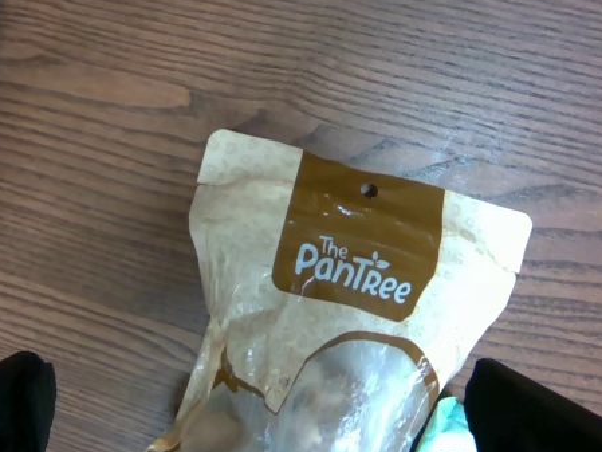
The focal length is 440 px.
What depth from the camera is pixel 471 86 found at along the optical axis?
211mm

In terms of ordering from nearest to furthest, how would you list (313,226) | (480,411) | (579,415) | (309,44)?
1. (579,415)
2. (480,411)
3. (313,226)
4. (309,44)

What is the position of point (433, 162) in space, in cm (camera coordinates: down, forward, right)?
(-3.0, 21.5, 6.2)

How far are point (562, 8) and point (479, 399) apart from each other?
0.625 ft

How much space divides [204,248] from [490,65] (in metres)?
0.16

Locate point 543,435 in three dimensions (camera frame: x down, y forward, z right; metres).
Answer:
(0.034, 0.076, 0.040)

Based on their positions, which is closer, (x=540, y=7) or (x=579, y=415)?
(x=579, y=415)

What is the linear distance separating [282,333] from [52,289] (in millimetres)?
138

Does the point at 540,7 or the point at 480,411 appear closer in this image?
the point at 480,411

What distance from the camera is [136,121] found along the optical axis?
0.710 feet

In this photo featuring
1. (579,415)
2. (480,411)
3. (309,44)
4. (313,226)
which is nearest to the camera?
(579,415)

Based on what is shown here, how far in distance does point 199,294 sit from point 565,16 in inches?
8.51

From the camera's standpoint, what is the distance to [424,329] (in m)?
0.20

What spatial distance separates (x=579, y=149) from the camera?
21.3 centimetres

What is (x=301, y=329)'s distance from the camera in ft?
0.61

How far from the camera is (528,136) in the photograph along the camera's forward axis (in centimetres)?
21.3

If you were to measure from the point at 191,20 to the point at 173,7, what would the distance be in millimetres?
11

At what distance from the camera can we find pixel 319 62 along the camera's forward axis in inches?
8.30

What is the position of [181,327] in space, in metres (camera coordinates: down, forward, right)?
(0.055, 0.229, -0.065)

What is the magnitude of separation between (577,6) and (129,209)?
0.23m

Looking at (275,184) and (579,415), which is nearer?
(579,415)

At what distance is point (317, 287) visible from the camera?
0.606ft

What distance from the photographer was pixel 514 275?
0.705 ft
